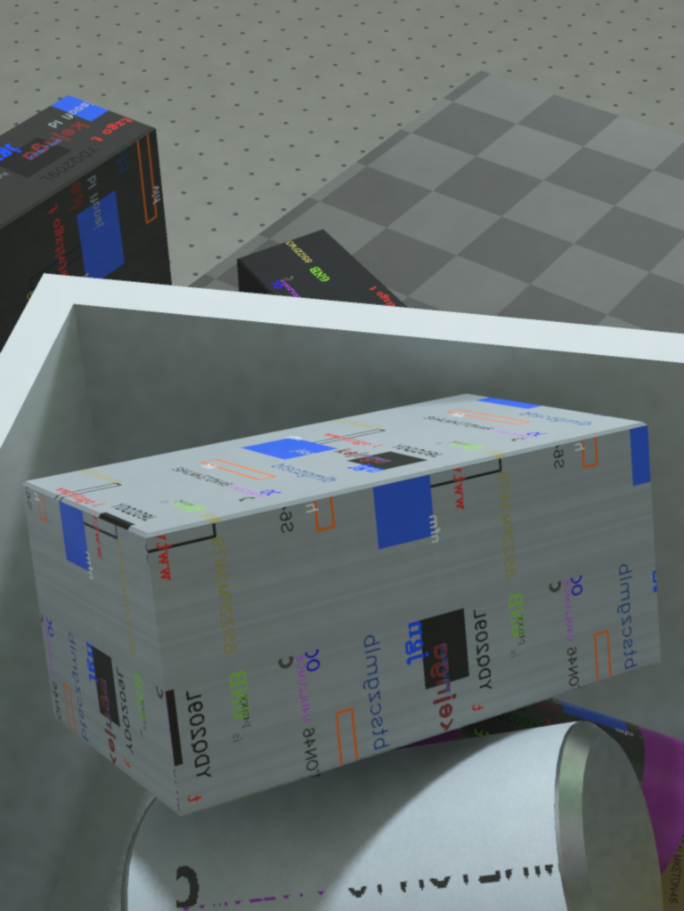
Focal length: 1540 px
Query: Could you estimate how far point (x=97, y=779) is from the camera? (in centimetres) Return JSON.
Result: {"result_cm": 52.7}
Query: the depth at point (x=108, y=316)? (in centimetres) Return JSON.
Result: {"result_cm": 45.1}
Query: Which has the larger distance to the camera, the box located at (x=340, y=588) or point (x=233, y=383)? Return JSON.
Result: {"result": "point (x=233, y=383)"}
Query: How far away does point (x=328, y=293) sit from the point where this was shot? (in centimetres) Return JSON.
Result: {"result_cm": 67.6}
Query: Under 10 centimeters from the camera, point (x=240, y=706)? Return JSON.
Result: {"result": false}
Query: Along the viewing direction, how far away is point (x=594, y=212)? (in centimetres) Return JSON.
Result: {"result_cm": 79.0}
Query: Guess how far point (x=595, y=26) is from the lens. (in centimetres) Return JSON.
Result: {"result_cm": 244.3}
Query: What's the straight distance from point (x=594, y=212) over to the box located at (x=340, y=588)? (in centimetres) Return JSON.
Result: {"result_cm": 49.7}
